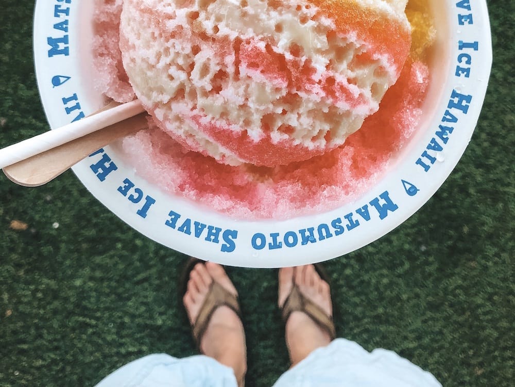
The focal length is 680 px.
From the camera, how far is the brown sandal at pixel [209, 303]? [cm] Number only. 128.1
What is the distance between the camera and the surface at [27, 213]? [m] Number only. 1.212
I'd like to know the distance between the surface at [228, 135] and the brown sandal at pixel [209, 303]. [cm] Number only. 54.5
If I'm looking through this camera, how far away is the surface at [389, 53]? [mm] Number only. 806
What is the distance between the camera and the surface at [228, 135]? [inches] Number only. 32.1
